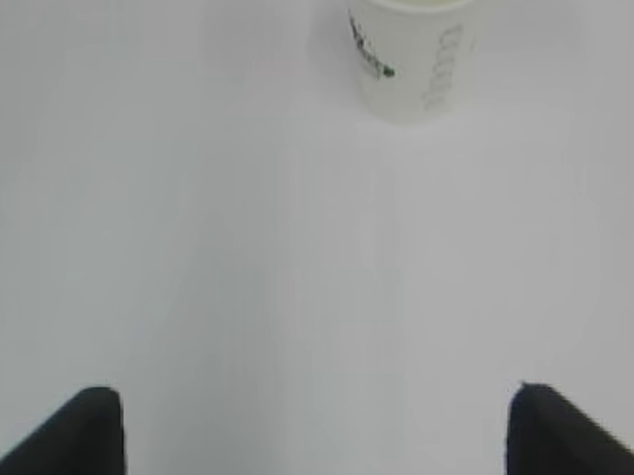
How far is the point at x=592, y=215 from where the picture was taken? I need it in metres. Around 0.443m
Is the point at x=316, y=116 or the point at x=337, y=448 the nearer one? The point at x=337, y=448
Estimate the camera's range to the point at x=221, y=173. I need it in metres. Around 0.475m
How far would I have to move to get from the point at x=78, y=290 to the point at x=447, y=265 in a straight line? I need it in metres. Around 0.205m
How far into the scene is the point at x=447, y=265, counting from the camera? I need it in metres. Around 0.435m
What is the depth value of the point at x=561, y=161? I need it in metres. Around 0.461m
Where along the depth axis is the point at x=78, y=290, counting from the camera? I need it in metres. Around 0.445m
